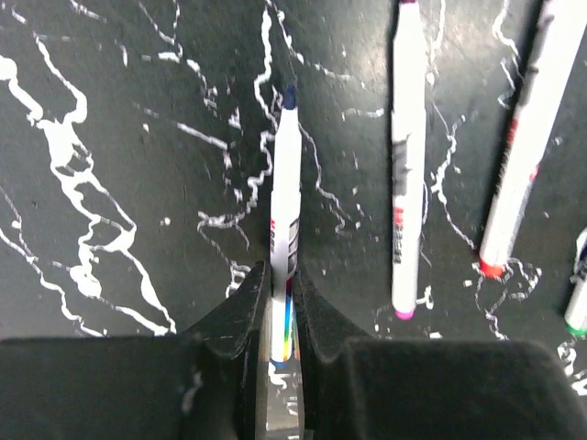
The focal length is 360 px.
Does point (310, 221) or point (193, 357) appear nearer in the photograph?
point (193, 357)

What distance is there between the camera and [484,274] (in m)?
0.162

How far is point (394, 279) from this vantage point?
15.3 cm

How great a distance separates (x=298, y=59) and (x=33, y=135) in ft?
0.297

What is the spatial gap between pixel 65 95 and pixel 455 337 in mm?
208

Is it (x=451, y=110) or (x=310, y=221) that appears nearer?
(x=451, y=110)

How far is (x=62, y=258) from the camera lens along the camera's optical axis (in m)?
0.155

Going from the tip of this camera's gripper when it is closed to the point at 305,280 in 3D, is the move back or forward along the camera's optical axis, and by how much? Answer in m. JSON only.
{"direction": "back", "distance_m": 0.030}

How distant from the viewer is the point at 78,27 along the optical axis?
0.098 meters

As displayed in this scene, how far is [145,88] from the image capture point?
0.109 metres

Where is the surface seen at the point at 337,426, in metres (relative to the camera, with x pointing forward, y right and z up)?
(0.029, 0.004, -0.017)

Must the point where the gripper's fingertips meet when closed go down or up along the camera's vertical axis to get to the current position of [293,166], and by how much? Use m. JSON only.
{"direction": "up", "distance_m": 0.036}

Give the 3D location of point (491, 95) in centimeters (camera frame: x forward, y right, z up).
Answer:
(11.1, 6.3, 3.9)

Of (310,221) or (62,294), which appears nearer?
(310,221)

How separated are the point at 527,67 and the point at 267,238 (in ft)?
0.339

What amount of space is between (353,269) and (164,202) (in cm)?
8.4

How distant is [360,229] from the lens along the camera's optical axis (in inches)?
5.70

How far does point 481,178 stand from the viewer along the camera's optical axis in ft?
0.425

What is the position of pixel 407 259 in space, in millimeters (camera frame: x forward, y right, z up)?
(142, 48, -15)

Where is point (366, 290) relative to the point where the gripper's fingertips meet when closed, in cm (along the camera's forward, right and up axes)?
(1.9, 3.9, -1.3)

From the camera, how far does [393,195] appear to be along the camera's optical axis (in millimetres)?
127

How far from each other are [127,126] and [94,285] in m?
0.087

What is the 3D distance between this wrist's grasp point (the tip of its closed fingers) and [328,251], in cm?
2.1

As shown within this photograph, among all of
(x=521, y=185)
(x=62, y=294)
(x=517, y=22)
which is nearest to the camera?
(x=517, y=22)

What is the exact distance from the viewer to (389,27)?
0.098 metres

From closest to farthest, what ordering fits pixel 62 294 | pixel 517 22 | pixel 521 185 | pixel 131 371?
pixel 131 371
pixel 517 22
pixel 521 185
pixel 62 294

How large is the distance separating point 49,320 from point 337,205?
0.159 meters
